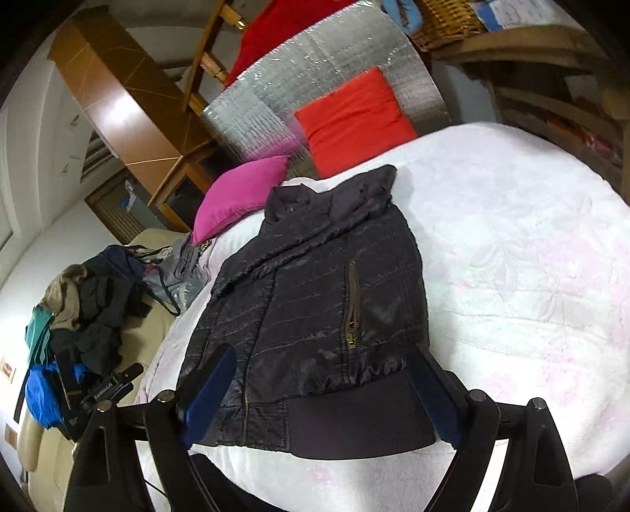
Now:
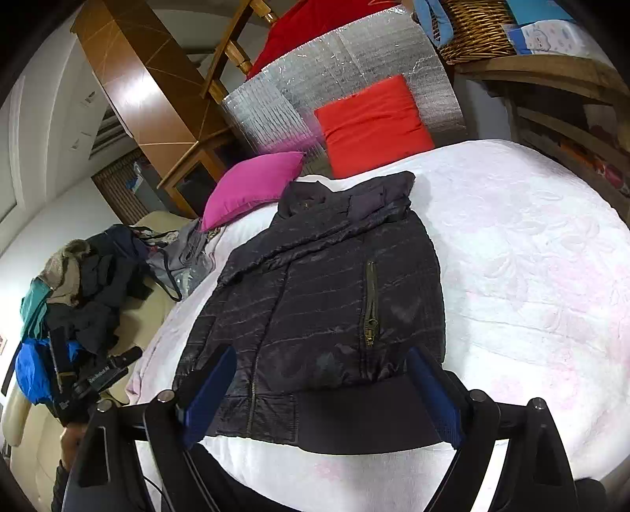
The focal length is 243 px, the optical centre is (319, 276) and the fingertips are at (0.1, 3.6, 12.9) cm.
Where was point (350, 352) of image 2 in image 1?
[332, 357]
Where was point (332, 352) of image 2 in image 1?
[315, 358]
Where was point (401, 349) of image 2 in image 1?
[381, 351]
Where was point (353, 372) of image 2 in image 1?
[336, 377]
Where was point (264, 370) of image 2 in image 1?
[254, 379]
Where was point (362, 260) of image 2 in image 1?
[344, 261]
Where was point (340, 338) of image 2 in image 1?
[323, 343]
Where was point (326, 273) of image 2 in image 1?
[310, 277]
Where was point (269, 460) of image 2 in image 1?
[266, 466]
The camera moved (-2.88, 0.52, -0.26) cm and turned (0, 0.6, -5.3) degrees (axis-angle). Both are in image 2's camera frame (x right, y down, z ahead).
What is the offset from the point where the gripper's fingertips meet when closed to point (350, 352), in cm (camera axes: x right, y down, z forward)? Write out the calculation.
Same point in image 1: (332, 357)
Lens distortion: small
Without the rotation = (332, 357) rotated by (0, -0.6, 5.3) degrees = (322, 358)
Disparity in x = 322 - 350 = -28 px
Pixels from centre = 322 - 319 = 3 px
Depth = (focal length · move right - pixels from centre · move ahead) / disparity = (243 · (-2.88) - 3 · (-0.26)) / (-28) = (-699.84 - (-0.78)) / (-28) = -699.06 / (-28) = 25.0 cm
Right of the camera ≈ 3.3 cm
Down from the camera ≈ 8.1 cm
Offset = (right, down, depth) - fingertips = (3.3, 8.1, 25.0) - (0.1, 3.6, 12.9) = (3.2, 4.5, 12.1) cm
Would the fingertips close on that exact spot? no
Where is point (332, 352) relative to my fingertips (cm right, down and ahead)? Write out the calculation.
Same point in image 1: (315, 358)
Lens distortion: small
Without the rotation = (315, 358) rotated by (0, -0.6, 5.3) degrees = (305, 357)
Disparity in x = 305 - 332 = -27 px
Pixels from centre = 305 - 319 = -14 px
Depth = (focal length · move right - pixels from centre · move ahead) / disparity = (243 · (-2.88) - (-14) · (-0.26)) / (-27) = (-699.84 - 3.64) / (-27) = -703.48 / (-27) = 26.1 cm
Right of the camera ≈ 1.4 cm
Down from the camera ≈ 8.5 cm
Offset = (right, down, depth) - fingertips = (1.4, 8.5, 26.1) - (0.1, 3.6, 12.9) = (1.3, 4.9, 13.2) cm
Would the fingertips close on that exact spot? no
